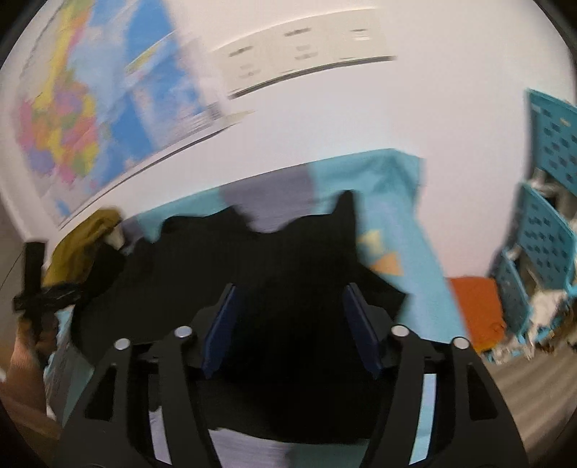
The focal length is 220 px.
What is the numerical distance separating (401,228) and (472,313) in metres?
0.442

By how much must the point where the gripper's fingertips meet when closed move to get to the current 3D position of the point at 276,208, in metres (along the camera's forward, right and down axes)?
(0.242, -0.025, -0.079)

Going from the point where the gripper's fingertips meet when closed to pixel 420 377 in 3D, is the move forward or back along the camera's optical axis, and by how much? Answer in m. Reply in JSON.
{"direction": "back", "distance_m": 0.078}

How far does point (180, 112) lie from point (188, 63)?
86 mm

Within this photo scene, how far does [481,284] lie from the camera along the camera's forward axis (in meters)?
0.449

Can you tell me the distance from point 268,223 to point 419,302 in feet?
0.881

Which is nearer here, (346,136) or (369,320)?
(369,320)

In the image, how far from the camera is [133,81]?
0.248m

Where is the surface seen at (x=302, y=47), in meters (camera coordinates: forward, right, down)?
(0.246, 0.016, -0.277)

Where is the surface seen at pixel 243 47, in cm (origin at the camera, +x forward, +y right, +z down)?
(24.7, -7.2, -28.3)

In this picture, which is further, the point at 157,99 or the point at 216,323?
the point at 157,99

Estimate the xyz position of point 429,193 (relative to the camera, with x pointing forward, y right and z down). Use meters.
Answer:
(0.365, 0.263, -0.079)

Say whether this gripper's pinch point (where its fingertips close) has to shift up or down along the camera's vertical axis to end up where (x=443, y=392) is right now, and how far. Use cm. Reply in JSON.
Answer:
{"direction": "down", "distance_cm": 1.8}

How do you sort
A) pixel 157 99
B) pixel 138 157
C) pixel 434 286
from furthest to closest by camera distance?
1. pixel 138 157
2. pixel 157 99
3. pixel 434 286

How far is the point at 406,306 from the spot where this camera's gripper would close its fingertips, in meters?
0.102

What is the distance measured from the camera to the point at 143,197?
1.415ft

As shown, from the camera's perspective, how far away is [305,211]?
358 millimetres

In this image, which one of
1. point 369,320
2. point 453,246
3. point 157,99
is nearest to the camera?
point 369,320

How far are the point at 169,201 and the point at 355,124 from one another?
1.295 ft

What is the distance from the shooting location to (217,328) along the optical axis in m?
0.078

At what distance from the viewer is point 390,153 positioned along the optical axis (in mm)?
310

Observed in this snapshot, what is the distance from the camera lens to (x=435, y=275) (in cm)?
17.0

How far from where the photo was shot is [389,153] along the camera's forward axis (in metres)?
0.311

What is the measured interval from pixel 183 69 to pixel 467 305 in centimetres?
78.6

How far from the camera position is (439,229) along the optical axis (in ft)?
1.341

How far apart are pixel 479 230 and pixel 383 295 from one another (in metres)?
0.443

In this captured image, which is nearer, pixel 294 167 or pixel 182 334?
pixel 182 334
